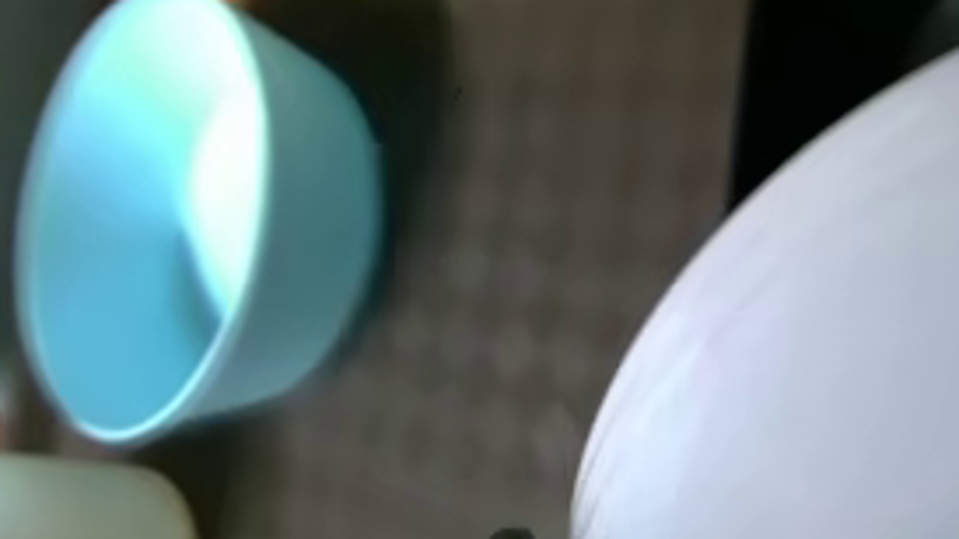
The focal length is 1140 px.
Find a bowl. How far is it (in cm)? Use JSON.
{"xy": [201, 201], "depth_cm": 34.5}
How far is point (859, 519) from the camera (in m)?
0.06
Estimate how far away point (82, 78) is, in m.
0.32
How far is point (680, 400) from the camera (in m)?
0.09
